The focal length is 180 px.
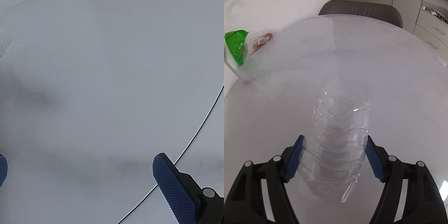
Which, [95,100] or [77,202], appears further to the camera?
[95,100]

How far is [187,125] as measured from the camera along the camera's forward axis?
0.673 ft

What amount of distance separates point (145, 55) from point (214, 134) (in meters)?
0.14

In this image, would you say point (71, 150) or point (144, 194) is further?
point (71, 150)

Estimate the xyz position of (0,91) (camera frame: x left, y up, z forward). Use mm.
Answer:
(188, 34, 258)

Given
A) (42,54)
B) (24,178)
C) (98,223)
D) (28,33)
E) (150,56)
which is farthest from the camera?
(28,33)

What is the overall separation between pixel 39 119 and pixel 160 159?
17.9 centimetres

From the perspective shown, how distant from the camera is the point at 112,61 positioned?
0.813 feet

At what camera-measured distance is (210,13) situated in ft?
0.85

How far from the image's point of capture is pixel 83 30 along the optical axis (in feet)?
0.91

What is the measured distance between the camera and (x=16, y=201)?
0.20 meters

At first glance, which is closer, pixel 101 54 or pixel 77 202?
pixel 77 202

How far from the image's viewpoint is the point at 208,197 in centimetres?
7.3

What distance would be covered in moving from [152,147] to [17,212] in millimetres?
198

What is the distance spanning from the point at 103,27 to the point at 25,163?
0.24 metres

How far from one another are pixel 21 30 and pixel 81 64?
0.590 ft

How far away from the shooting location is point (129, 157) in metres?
0.20

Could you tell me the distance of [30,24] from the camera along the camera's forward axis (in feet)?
1.01

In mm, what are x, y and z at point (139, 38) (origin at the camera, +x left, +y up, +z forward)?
(-46, 112, 256)

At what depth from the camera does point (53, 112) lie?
0.23m

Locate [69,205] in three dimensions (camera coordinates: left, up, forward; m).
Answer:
(0.047, -0.114, 0.189)

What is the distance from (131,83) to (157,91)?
0.04 m

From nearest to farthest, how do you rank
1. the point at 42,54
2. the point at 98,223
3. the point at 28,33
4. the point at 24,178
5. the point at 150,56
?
the point at 98,223 → the point at 24,178 → the point at 150,56 → the point at 42,54 → the point at 28,33
